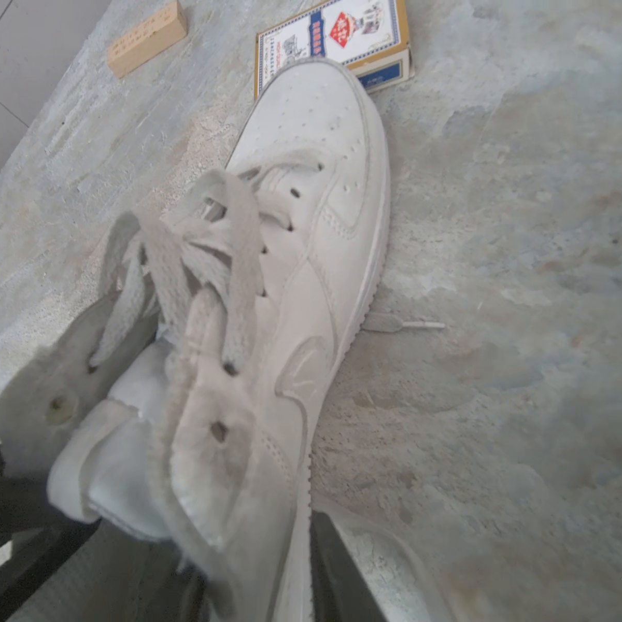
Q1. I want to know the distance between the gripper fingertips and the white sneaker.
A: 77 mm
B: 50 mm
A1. A

